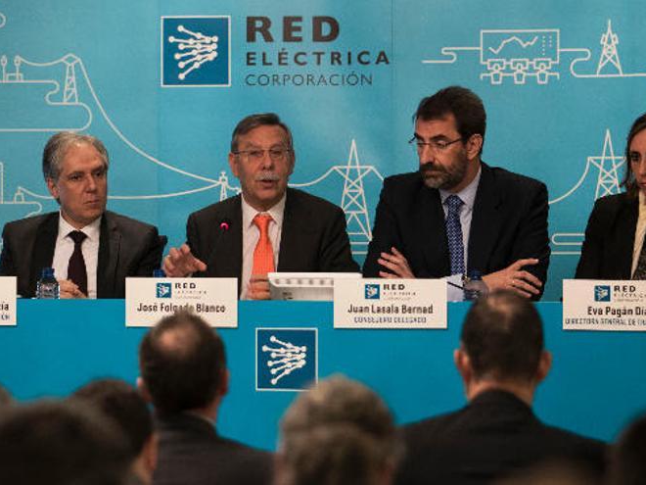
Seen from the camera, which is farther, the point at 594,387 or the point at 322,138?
the point at 322,138

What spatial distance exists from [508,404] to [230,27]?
24.6ft

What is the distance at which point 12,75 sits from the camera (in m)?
12.8

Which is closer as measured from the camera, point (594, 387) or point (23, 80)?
point (594, 387)

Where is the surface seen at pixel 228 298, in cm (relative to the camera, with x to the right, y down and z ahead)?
(-31, 18, 793)

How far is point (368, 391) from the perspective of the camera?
3827 millimetres

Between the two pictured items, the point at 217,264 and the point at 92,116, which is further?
the point at 92,116

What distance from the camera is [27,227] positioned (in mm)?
10069

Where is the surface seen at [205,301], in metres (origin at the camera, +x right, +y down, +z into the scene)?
(-0.38, 0.19, 7.93)

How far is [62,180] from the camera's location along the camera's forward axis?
10.2 meters

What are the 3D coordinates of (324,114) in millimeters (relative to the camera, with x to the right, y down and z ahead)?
(8, -661, 12546)

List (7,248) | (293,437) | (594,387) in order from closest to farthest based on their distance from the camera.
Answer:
(293,437) → (594,387) → (7,248)

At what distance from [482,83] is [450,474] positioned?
25.4 ft

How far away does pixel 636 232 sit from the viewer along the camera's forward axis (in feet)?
31.3

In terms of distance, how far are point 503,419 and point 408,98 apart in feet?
24.3

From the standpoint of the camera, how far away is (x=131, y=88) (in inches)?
502

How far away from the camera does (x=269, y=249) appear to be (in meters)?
10.1

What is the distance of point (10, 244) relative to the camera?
9.97 m

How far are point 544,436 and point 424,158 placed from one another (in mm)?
5037

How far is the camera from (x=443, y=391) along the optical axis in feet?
25.6

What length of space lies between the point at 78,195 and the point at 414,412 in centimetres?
273

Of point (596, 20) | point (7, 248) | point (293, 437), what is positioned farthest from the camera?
point (596, 20)

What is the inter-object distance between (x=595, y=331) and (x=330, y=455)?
5038 millimetres
